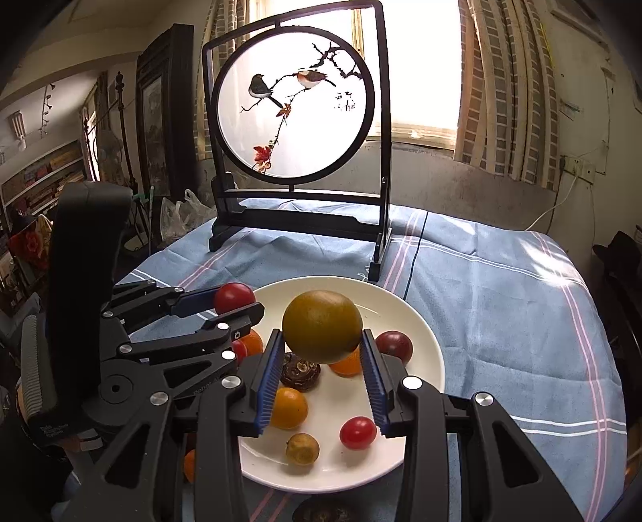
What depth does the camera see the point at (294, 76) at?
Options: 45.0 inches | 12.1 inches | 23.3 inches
12.1 inches
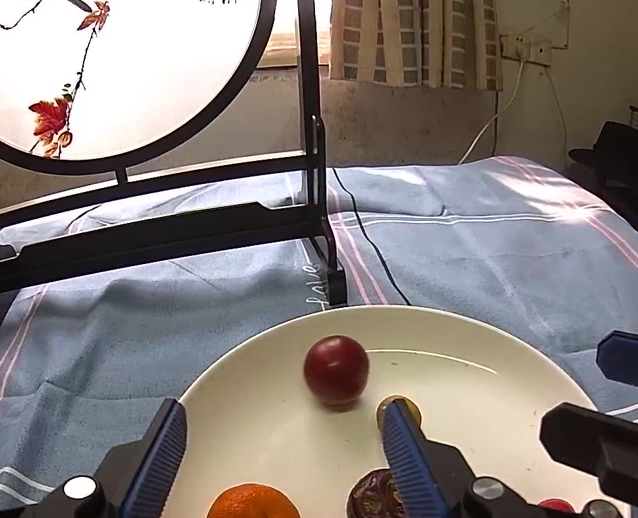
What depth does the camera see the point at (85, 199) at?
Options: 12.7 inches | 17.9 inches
12.7 inches
